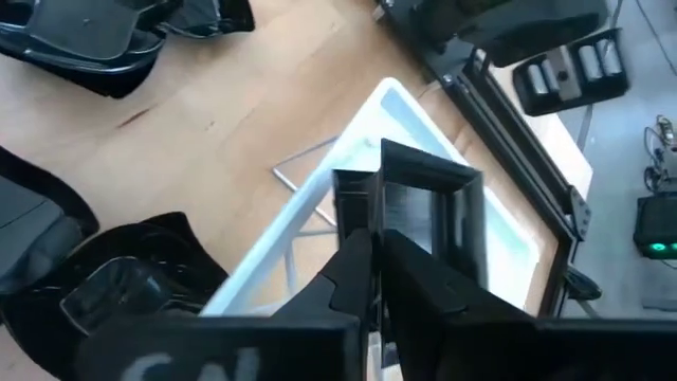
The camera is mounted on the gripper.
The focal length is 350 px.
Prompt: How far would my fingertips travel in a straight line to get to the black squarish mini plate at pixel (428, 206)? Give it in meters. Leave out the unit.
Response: 0.030

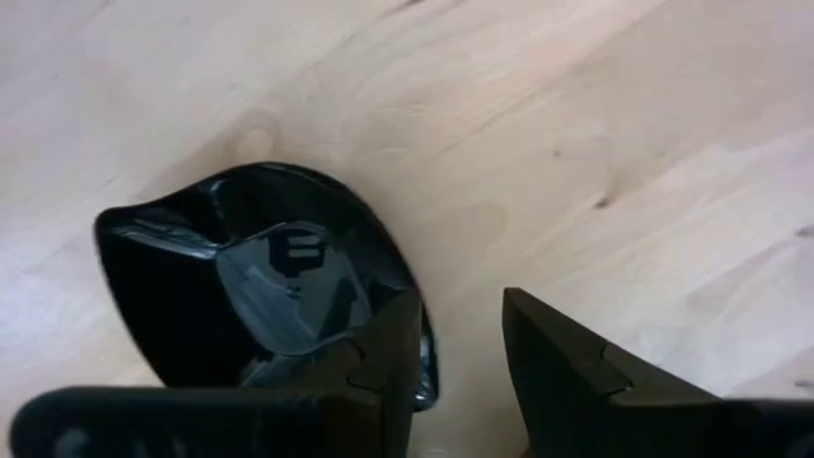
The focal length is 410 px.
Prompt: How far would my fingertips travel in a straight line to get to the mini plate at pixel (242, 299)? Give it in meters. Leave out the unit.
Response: 0.066

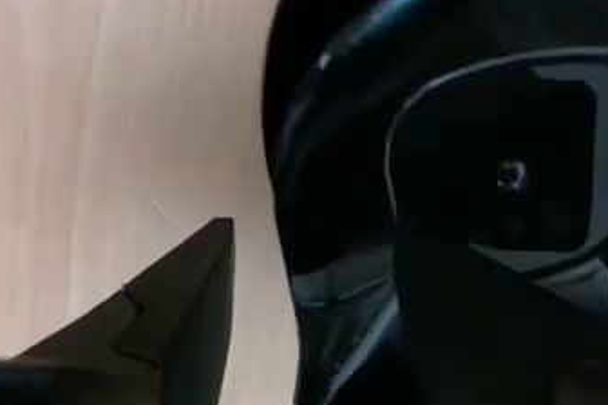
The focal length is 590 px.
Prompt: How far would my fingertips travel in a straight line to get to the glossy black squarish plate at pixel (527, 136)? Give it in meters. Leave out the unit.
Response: 0.045

